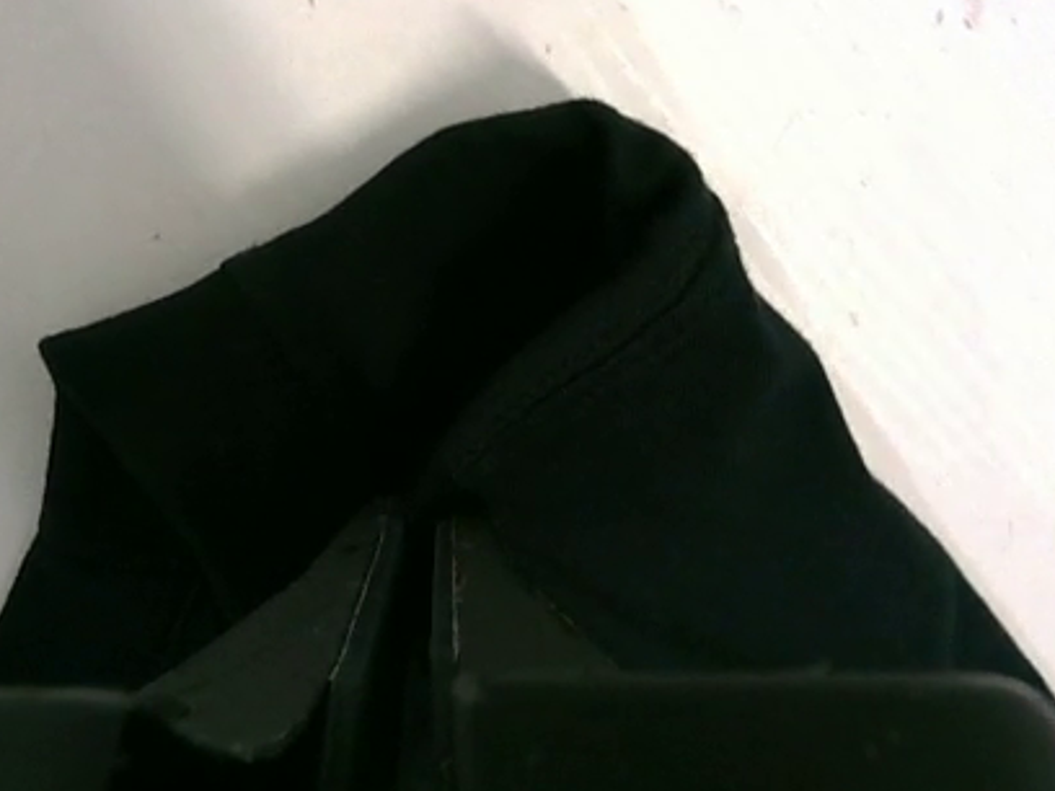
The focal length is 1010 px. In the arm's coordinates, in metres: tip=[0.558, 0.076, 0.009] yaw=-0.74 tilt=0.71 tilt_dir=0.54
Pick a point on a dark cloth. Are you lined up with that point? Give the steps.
Dark cloth: pixel (523, 337)
Going straight down, the gripper lands at: (409, 484)
Error right in the image ≈ 0.016 m
Error up in the image ≈ 0.024 m
Image right, in the arm's axes = (cos(yaw), sin(yaw)) = (cos(-0.74), sin(-0.74)) = (0.738, -0.674)
Image up, in the arm's axes = (-sin(yaw), cos(yaw)) = (0.674, 0.738)
Move = error right × image right + error up × image up = 0.016 × (0.738, -0.674) + 0.024 × (0.674, 0.738) = (0.028, 0.007) m
Goal = tip + move = (0.558, 0.076) + (0.028, 0.007) = (0.586, 0.083) m
Distance to move = √(0.028² + 0.007²) = 0.029 m
Lined up (within 0.02 m)? 0.029 ≥ 0.02, so no
